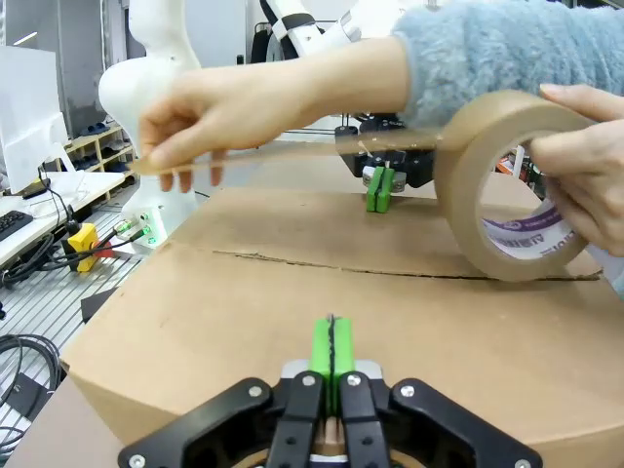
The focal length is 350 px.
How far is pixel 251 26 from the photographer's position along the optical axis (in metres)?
3.29

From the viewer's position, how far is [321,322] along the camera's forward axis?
0.477ft

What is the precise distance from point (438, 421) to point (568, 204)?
0.17 m

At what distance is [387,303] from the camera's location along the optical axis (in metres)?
0.19

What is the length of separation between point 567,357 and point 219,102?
25.6 centimetres

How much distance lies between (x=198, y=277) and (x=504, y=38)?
24.7 centimetres

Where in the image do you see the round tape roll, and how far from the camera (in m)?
(507,186), 0.647 m

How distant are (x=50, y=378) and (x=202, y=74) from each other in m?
0.45

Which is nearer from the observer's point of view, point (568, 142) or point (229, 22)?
point (568, 142)

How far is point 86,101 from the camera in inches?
102.11

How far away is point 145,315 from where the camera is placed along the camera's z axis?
0.591ft

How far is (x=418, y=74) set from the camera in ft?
0.61

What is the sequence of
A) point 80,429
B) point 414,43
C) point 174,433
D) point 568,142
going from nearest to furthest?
point 174,433, point 568,142, point 414,43, point 80,429

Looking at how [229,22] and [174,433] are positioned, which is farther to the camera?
[229,22]

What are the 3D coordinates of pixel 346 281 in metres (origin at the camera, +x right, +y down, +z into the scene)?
(0.021, 0.024, 0.213)

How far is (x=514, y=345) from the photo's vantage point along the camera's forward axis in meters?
0.16

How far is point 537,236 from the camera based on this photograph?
20.4cm

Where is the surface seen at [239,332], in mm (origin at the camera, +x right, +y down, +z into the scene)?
(-38, 47, 175)
